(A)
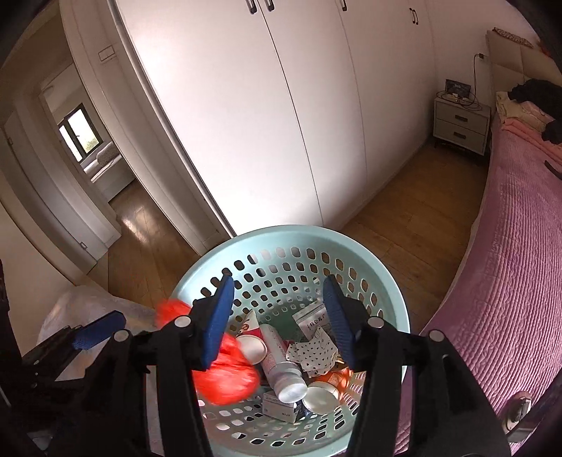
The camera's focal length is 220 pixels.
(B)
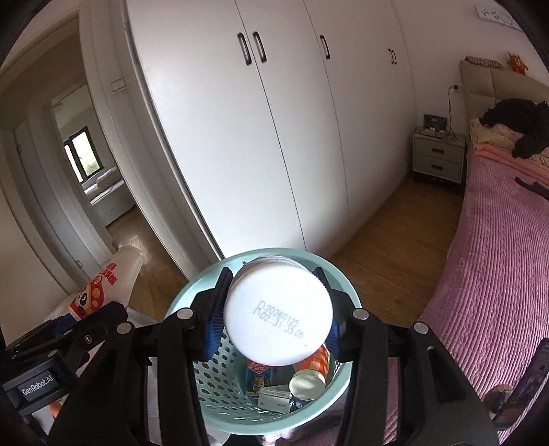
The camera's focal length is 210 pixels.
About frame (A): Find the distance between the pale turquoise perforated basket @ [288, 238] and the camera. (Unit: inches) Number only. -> 10.7
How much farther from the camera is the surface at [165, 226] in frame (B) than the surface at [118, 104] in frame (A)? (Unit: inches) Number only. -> 17.8
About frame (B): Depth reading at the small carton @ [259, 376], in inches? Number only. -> 12.7
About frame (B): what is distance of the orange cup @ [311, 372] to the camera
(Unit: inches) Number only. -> 9.1
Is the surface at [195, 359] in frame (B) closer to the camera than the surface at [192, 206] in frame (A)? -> yes
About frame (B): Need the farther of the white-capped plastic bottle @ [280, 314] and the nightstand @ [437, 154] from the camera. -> nightstand
